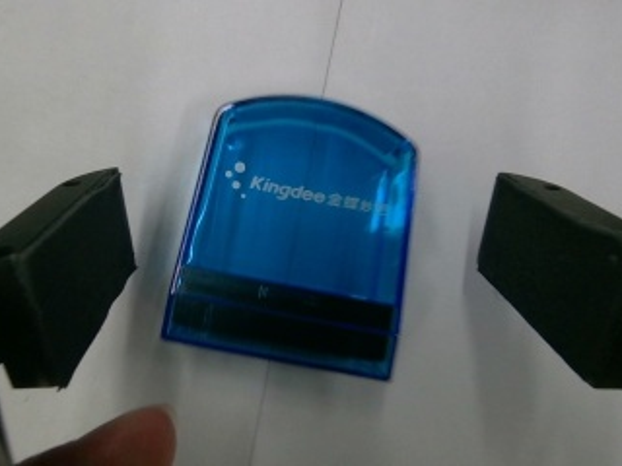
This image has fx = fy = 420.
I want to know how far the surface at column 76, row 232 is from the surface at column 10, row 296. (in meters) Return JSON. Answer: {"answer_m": 0.016}
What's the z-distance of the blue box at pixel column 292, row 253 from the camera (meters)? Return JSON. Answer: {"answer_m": 0.092}
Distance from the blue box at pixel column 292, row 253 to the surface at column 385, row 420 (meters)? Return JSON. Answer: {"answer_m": 0.055}
